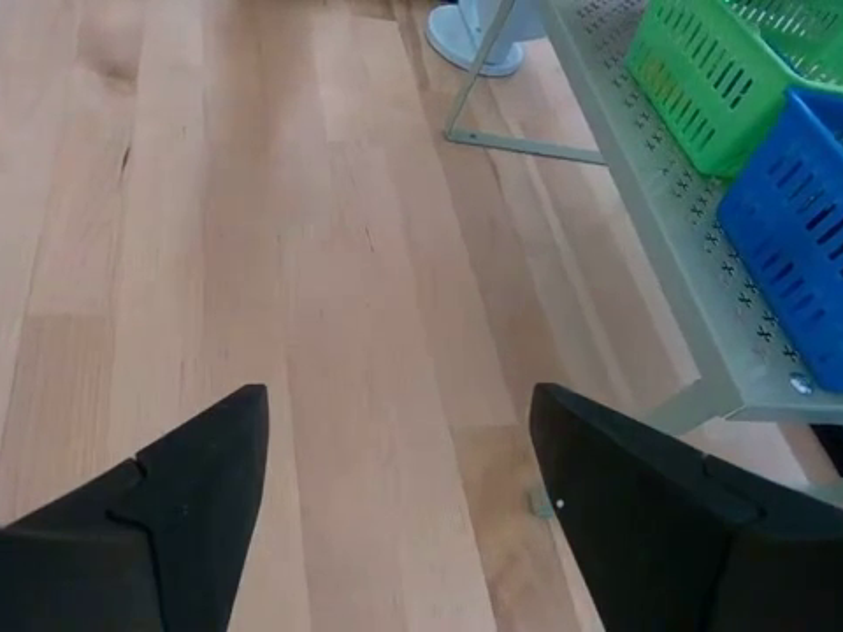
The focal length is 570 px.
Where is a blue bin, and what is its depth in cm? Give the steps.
Position in the image: (822, 237)
Edge pixels: (818, 93), (818, 381)
Span in pixels = 381 - 93 = 288 px
True span ≈ 11.1 cm
Distance = focal length × true span / span in pixels = 570 × 11.1 / 288 = 22.0 cm
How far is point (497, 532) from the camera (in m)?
0.31
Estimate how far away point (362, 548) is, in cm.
28.8
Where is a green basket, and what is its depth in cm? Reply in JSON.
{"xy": [717, 50], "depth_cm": 25.2}
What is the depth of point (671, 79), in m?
0.28
